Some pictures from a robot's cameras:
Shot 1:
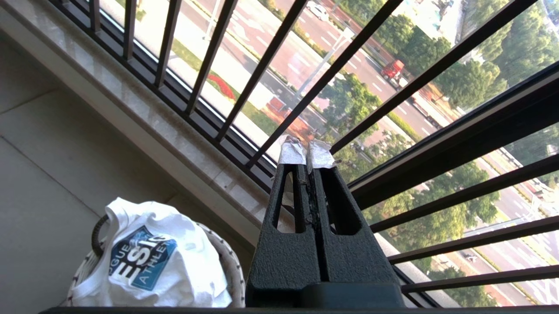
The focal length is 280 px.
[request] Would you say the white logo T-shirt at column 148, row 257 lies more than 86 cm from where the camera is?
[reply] no
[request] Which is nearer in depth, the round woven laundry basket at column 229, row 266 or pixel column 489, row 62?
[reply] pixel column 489, row 62
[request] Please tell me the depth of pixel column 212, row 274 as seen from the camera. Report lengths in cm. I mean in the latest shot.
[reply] 60.6 cm
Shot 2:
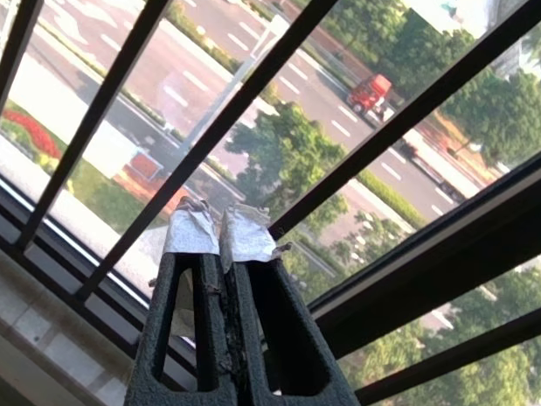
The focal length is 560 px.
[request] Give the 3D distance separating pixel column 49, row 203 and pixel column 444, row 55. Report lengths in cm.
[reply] 45.8 cm
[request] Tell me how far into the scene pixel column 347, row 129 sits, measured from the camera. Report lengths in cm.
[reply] 53.8 cm
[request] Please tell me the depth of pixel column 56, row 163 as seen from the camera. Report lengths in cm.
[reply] 67.3 cm
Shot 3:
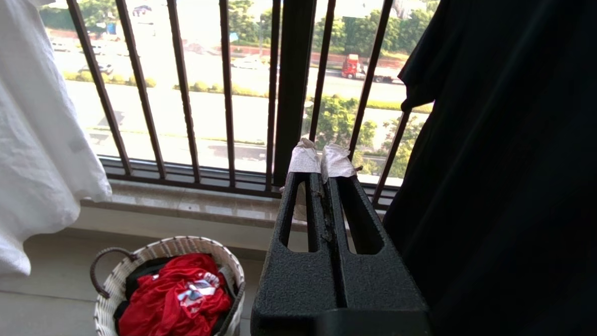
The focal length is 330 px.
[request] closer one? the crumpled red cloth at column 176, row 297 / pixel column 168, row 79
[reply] the crumpled red cloth at column 176, row 297
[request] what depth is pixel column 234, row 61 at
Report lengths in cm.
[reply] 104.6 cm
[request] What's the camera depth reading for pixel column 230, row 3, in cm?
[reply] 92.5 cm
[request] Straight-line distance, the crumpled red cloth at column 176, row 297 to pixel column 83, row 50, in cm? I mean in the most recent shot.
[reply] 83.4 cm
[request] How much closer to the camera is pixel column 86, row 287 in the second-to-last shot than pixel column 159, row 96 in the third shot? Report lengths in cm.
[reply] 42.5 cm
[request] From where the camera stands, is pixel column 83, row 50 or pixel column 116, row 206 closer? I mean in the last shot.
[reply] pixel column 83, row 50
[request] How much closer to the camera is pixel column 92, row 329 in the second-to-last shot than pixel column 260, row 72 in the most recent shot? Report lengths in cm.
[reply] 30.8 cm
